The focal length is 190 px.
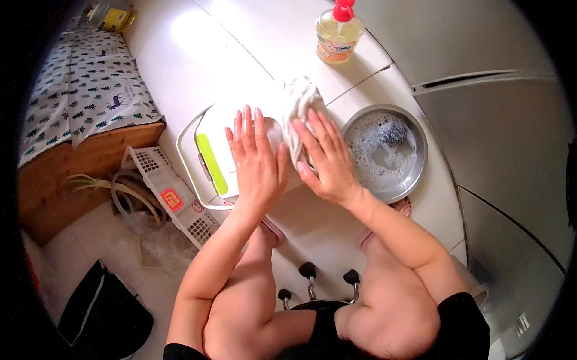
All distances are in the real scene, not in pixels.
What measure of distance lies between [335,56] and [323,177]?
0.320 metres

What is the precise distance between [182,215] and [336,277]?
2.055 feet

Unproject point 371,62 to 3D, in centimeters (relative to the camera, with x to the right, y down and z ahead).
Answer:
(21.1, -35.5, 41.6)

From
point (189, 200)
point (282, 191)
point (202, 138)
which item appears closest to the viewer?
point (282, 191)

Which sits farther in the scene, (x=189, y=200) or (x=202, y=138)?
(x=189, y=200)

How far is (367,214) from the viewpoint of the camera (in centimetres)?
30.4

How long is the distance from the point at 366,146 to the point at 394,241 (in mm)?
276

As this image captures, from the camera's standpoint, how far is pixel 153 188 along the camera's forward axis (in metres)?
0.431

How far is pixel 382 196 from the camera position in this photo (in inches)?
20.39

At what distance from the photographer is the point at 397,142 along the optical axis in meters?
0.443

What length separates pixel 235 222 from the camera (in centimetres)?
28.0

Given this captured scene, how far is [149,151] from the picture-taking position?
0.481 metres

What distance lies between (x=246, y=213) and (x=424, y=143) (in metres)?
0.480

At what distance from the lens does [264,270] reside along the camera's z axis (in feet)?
1.199

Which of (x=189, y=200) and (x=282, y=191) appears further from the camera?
(x=189, y=200)

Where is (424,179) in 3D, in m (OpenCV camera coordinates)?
(0.403, -0.016, 0.488)

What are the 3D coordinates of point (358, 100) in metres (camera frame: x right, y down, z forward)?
(0.170, -0.235, 0.458)

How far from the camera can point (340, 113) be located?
1.551 feet

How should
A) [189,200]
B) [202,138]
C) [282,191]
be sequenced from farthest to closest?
[189,200] > [202,138] > [282,191]

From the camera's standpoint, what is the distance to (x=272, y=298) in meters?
0.302

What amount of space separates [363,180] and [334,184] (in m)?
0.240

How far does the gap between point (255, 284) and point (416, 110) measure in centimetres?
60.6
